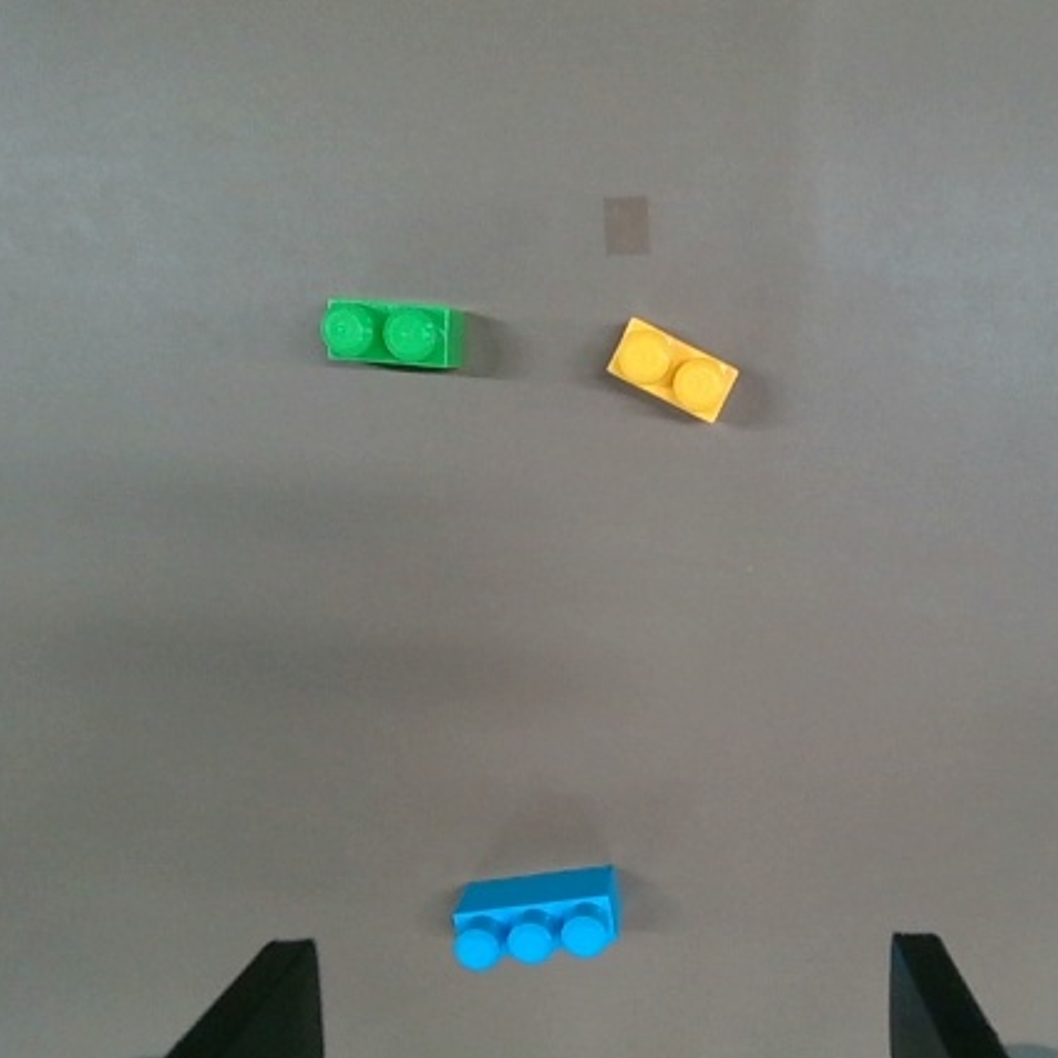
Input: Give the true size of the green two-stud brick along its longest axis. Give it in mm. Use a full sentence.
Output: The true length of the green two-stud brick, not its pixel size, is 71 millimetres.
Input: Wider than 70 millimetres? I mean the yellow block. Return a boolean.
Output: false
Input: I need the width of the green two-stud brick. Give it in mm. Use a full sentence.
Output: The physical width of the green two-stud brick comes out to 30 millimetres.
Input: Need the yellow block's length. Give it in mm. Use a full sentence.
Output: The physical length of the yellow block comes to roughly 62 millimetres.
